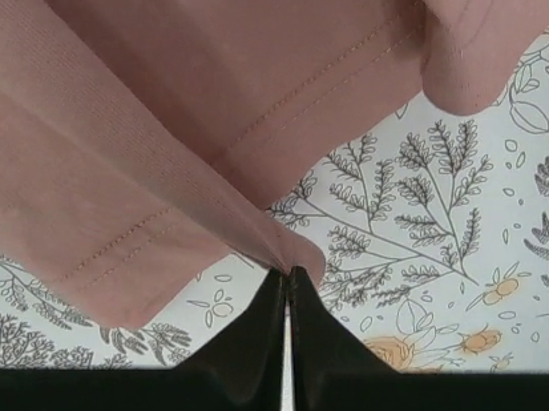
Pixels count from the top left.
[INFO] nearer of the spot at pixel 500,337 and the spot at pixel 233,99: the spot at pixel 233,99
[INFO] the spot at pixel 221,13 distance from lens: 135 millimeters
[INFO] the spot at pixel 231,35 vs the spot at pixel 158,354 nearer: the spot at pixel 231,35
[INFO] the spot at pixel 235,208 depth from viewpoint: 134 millimeters
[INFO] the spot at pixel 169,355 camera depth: 220 millimeters
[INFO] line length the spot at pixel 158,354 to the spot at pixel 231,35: 138 millimeters
